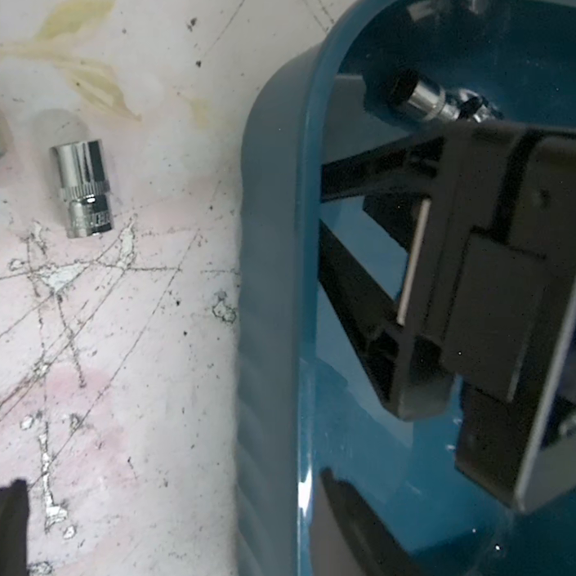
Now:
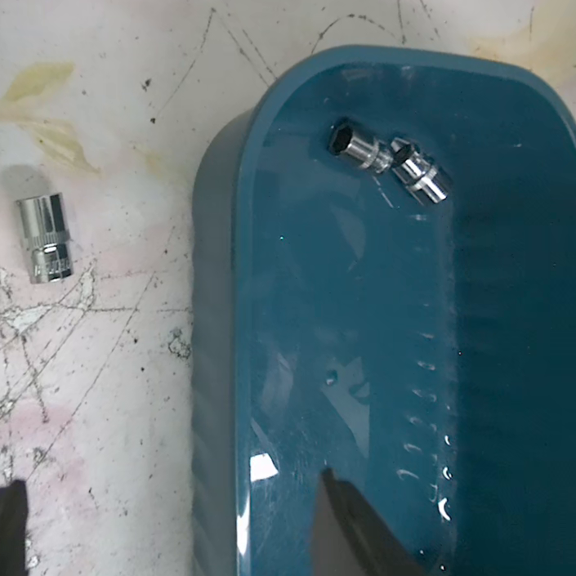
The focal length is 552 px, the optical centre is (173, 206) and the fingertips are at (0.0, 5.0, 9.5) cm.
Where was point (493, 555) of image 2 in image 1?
[555, 535]
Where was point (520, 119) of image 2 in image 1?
out of view
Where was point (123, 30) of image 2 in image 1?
out of view
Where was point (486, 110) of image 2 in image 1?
[566, 55]
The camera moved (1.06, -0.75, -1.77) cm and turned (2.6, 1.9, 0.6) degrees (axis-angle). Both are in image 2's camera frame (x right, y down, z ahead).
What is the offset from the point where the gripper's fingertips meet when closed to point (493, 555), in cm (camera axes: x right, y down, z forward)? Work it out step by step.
Same point in image 1: (555, 535)
Lens distortion: small
Corrected for the turn = (555, 535) rotated by (-2.6, -1.9, -0.6) degrees = (542, 558)
Disparity in x = 542 - 493 = 49 px
Pixels from centre = 542 - 173 = 369 px
Depth = (focal length × move right - pixels from centre × move ahead) / disparity = (552 × 1.06 - 369 × (-1.77)) / 49 = (585.12 - (-653.13)) / 49 = 1238.25 / 49 = 25.3 cm
Right of the camera ≈ 14.7 cm
Down from the camera ≈ 15.1 cm
Offset = (right, down, depth) - fingertips = (14.7, 15.1, 25.3) - (0.0, 5.0, 9.5) = (14.7, 10.1, 15.8) cm
Between the fingers? no
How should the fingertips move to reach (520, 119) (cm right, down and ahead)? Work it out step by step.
Same point in image 1: out of view, so can't triangulate
Estimated depth ≈ 22.5 cm
Right of the camera ≈ 14.2 cm
Down from the camera ≈ -3.3 cm
Offset = (right, down, depth) - fingertips = (14.2, -3.3, 22.5) - (0.0, 5.0, 9.5) = (14.2, -8.3, 13.0) cm
Between the fingers? no
